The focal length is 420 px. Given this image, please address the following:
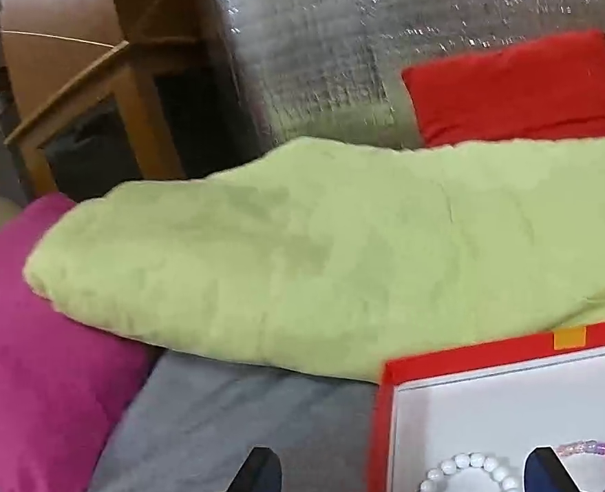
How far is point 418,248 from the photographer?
1.061 feet

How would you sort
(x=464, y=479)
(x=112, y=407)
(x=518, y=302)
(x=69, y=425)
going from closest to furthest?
(x=464, y=479) → (x=518, y=302) → (x=69, y=425) → (x=112, y=407)

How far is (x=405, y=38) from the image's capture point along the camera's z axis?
2.485ft

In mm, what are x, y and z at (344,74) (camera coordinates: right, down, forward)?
(69, -362, 833)

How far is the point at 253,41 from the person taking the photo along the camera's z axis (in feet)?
2.760

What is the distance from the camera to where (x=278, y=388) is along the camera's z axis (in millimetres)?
342

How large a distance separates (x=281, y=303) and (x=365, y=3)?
0.697 meters

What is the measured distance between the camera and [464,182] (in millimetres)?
421

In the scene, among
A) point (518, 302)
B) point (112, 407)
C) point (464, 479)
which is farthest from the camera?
point (112, 407)

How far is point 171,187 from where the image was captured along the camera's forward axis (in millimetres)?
478

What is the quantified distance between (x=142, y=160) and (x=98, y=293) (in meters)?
0.513

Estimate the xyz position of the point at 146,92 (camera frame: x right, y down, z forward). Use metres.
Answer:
(-0.312, -0.307, 0.751)

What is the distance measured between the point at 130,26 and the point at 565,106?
82.2 cm

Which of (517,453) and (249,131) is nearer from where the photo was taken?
(517,453)

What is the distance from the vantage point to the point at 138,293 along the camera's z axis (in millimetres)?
342

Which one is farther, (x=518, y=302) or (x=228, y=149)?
(x=228, y=149)

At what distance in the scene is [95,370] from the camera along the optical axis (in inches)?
15.15

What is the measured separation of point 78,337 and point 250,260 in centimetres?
21.6

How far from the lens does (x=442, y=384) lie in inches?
11.09

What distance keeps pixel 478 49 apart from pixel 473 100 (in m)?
0.126

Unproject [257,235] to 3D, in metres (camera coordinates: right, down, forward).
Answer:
(-0.039, -0.010, 0.369)

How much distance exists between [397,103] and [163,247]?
2.064 ft
